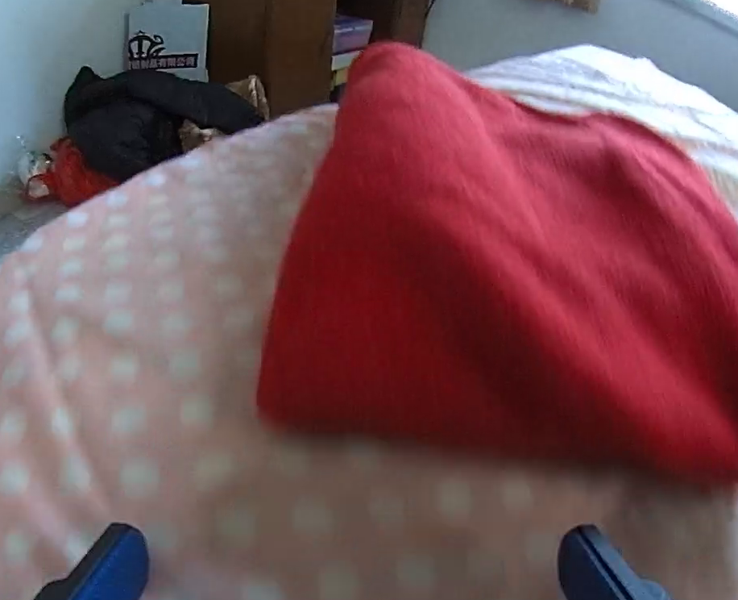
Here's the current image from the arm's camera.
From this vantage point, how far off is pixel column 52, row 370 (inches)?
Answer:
4.9 in
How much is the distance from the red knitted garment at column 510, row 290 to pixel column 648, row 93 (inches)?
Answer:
29.6 in
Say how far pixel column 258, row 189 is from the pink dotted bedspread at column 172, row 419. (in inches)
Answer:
5.0 in
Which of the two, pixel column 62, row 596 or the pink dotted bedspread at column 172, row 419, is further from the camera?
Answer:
the pink dotted bedspread at column 172, row 419
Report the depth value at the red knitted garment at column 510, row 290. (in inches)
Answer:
4.7 in
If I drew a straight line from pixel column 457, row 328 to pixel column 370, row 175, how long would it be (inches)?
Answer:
2.1 in
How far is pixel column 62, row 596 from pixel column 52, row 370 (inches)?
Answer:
3.2 in
